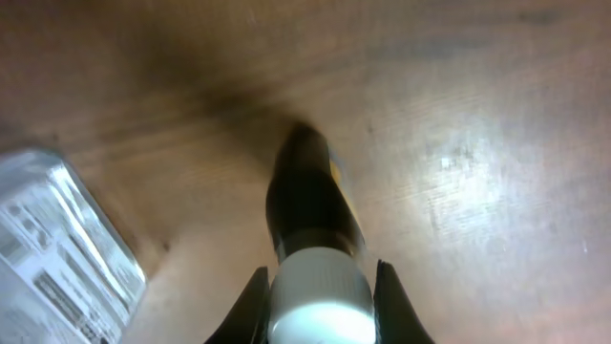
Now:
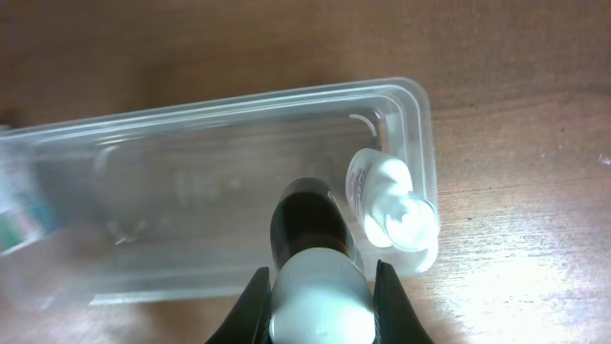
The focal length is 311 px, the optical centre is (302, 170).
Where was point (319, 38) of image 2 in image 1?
out of view
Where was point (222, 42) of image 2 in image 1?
out of view
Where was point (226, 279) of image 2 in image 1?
out of view
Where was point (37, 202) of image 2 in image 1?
out of view
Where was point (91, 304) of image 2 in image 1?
out of view
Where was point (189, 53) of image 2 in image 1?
out of view
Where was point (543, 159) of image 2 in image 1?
[349, 175]
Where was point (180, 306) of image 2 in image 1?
out of view
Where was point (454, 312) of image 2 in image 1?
out of view
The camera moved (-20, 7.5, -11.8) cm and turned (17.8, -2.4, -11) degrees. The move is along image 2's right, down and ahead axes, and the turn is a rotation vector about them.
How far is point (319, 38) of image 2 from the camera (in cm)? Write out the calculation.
In image 1: out of view, so can't triangulate
Depth by eye ≈ 29.0 cm
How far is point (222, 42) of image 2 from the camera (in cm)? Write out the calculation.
In image 1: out of view, so can't triangulate
Depth by eye ≈ 29.6 cm
